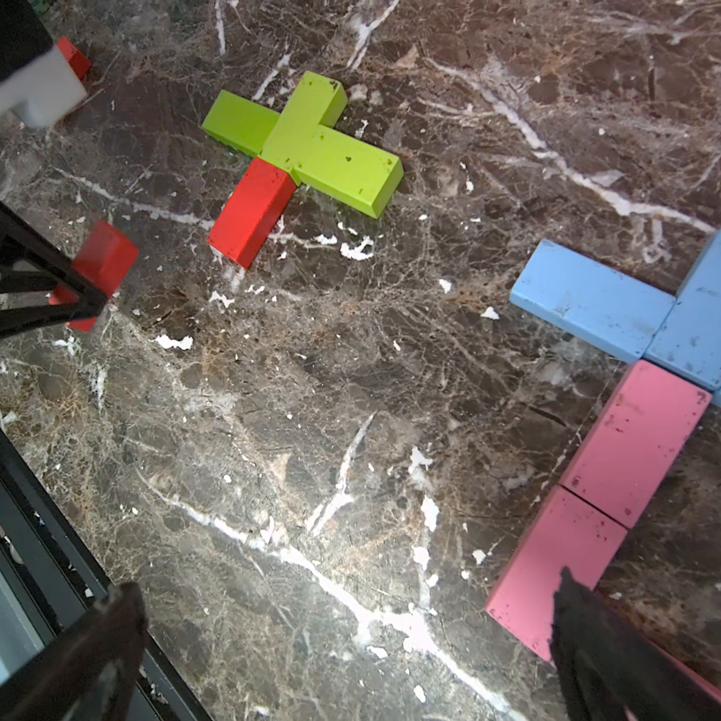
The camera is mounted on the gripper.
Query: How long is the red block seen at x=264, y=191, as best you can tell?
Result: It's 60 mm long.
